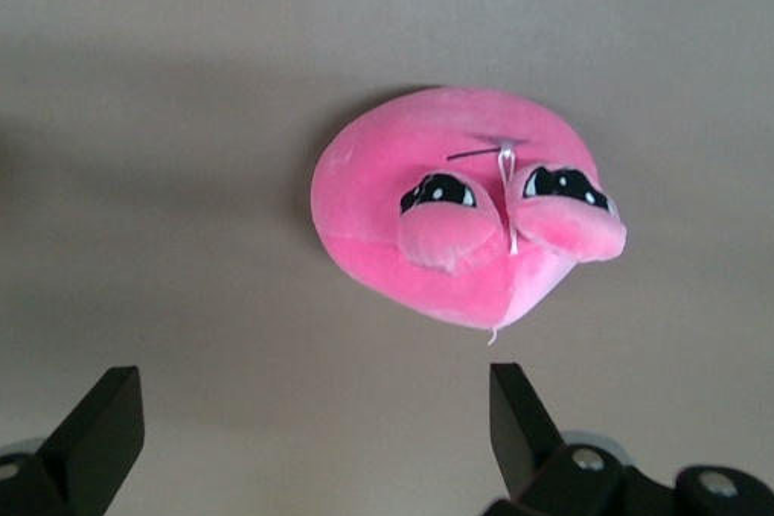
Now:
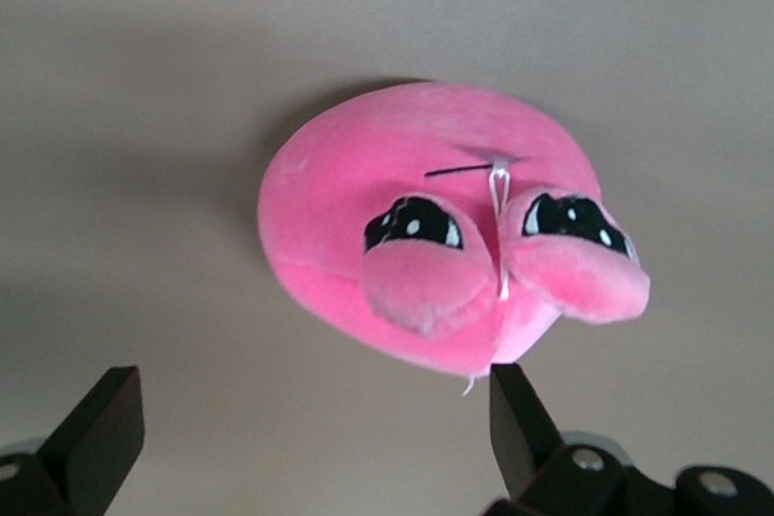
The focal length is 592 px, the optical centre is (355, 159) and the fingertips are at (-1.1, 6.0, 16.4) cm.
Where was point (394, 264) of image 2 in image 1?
[424, 220]
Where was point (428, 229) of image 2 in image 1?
[449, 194]
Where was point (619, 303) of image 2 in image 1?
[599, 245]
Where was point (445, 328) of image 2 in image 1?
[465, 265]
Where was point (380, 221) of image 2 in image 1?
[411, 193]
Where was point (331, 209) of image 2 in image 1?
[372, 190]
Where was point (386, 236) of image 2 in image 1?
[417, 201]
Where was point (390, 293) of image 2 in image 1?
[422, 241]
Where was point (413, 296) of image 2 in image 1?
[439, 242]
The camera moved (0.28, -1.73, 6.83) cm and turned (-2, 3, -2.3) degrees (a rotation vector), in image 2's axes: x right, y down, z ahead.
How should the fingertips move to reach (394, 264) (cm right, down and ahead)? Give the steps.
Match in image 1: (424, 220)
Lens distortion: small
Without the rotation = (424, 220) rotated by (2, -3, 2.3) degrees = (391, 201)
Parallax in y = 201 - 264 = -63 px
Pixels from centre = 201 - 159 = 42 px
Depth = (focal length × move down - pixels from centre × move ahead) / parallax = (592 × (-1.73) - 42 × 6.83) / (-63) = (-1024.16 - 286.86) / (-63) = -1311.02 / (-63) = 20.8 cm
Right of the camera = (x - centre x) × depth / focal length = (394 - 355) × 20.8 / 592 = 1.4 cm
Down from the camera = (y - centre y) × depth / focal length = (264 - 159) × 20.8 / 592 = 3.7 cm
From the fingertips = (right, down, depth) - fingertips = (1.4, 3.7, 20.8) - (-1.1, 6.0, 16.4) = (2.5, -2.3, 4.4) cm
Between the fingers? no
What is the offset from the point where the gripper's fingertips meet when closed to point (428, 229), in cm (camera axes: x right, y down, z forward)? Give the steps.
Match in image 1: (449, 194)
Lens distortion: small
Without the rotation = (449, 194) rotated by (2, -3, 2.3) degrees = (416, 176)
Parallax in y = 176 - 229 = -53 px
Pixels from centre = 176 - 159 = 17 px
Depth = (focal length × move down - pixels from centre × move ahead) / parallax = (592 × (-1.73) - 17 × 6.83) / (-53) = (-1024.16 - 116.11) / (-53) = -1140.27 / (-53) = 21.5 cm
Right of the camera = (x - centre x) × depth / focal length = (428 - 355) × 21.5 / 592 = 2.7 cm
Down from the camera = (y - centre y) × depth / focal length = (229 - 159) × 21.5 / 592 = 2.5 cm
From the fingertips = (right, down, depth) - fingertips = (2.7, 2.5, 21.5) - (-1.1, 6.0, 16.4) = (3.8, -3.5, 5.1) cm
Between the fingers? no
